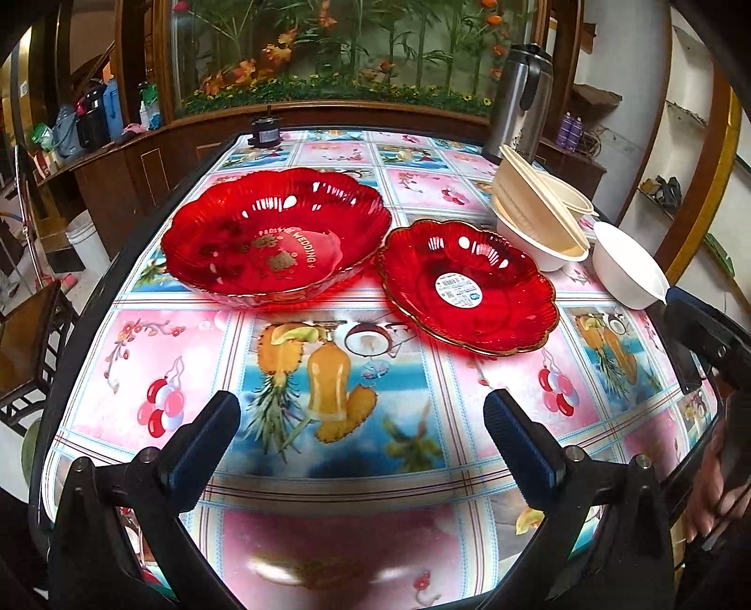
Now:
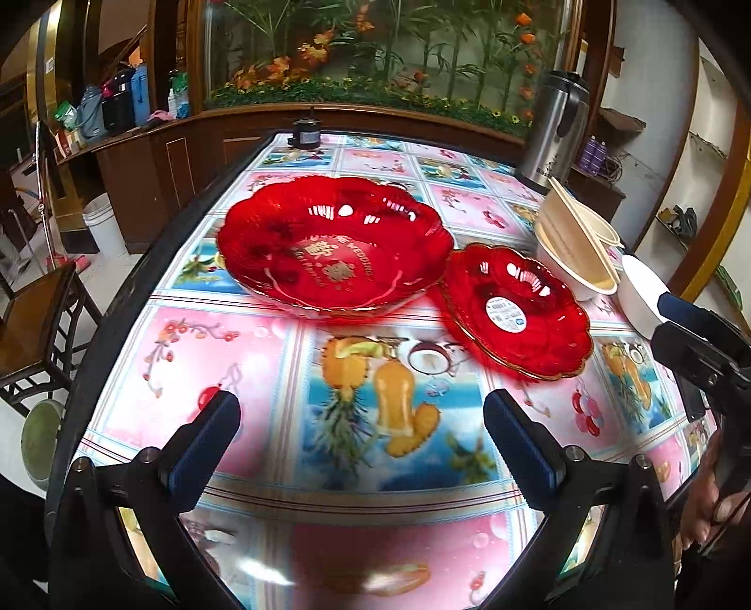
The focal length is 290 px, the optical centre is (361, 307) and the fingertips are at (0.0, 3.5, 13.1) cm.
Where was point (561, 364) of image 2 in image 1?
[519, 338]
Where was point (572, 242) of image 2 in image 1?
[529, 210]
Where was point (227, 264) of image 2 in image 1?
[171, 264]
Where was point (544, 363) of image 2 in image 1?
[501, 338]
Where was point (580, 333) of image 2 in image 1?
[544, 305]
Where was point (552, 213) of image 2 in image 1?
[506, 183]
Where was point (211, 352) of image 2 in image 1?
[161, 347]
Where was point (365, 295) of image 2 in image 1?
[304, 281]
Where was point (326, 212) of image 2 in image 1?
[272, 205]
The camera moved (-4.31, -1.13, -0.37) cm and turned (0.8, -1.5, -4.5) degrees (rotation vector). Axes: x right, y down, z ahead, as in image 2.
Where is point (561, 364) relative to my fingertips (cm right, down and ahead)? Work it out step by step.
Match in image 1: (519, 338)
Lens distortion: too large to triangulate
Estimated depth ≈ 19.9 cm
Right of the camera ≈ 17.0 cm
Down from the camera ≈ 4.8 cm
Offset = (right, down, depth) − fingertips = (17.0, 4.8, 19.9) − (0.0, 3.5, 13.1) = (17.0, 1.3, 6.8) cm
Between the fingers? no
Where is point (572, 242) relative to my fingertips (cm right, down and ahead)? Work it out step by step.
Match in image 1: (529, 210)
Lens distortion: too large to triangulate
Estimated depth ≈ 22.5 cm
Right of the camera ≈ 20.9 cm
Down from the camera ≈ -6.4 cm
Offset = (right, down, depth) − fingertips = (20.9, -6.4, 22.5) − (0.0, 3.5, 13.1) = (20.9, -9.9, 9.4) cm
Between the fingers? no
